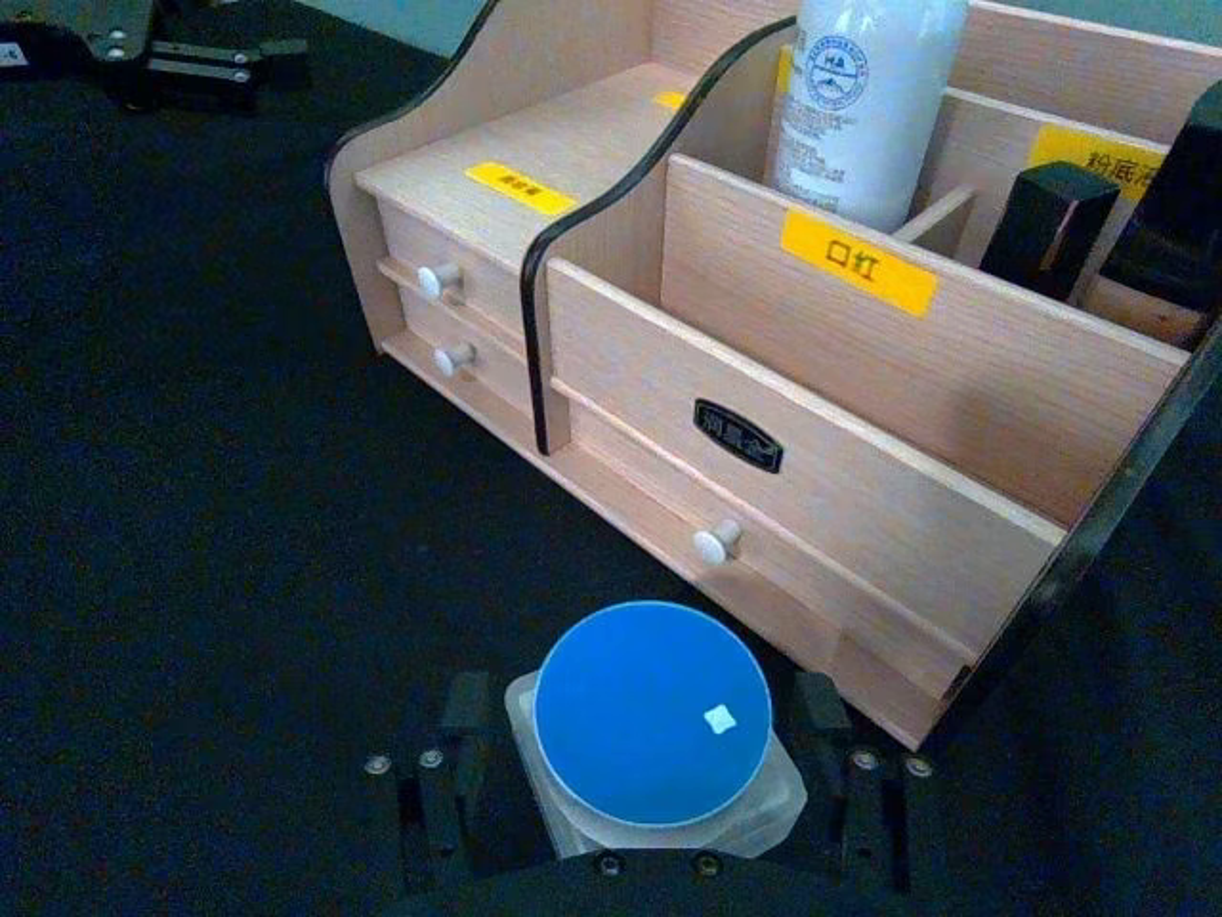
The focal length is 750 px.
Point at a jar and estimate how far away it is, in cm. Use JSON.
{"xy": [652, 728], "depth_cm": 16.5}
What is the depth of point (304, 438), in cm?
30.9
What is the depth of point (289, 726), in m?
0.225
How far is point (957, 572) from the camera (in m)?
0.178
